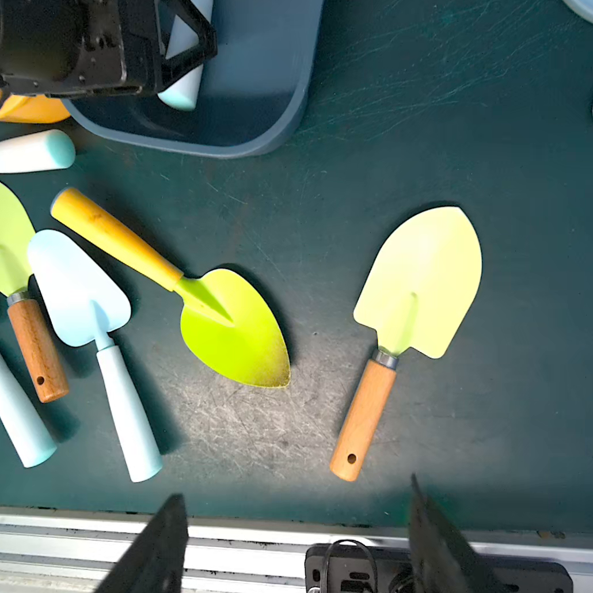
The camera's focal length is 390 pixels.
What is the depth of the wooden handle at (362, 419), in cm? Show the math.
Actual span ≈ 8.2 cm
Edges: (340, 477), (383, 365)
Apparent span = √((383 - 340)² + (477 - 365)²) = 120 px
Distance from the camera = focal length · actual span / apparent span = 390 · 8.2 / 120 = 26.6 cm
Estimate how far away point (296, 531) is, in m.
0.328
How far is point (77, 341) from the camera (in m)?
0.327
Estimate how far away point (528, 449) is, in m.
0.287
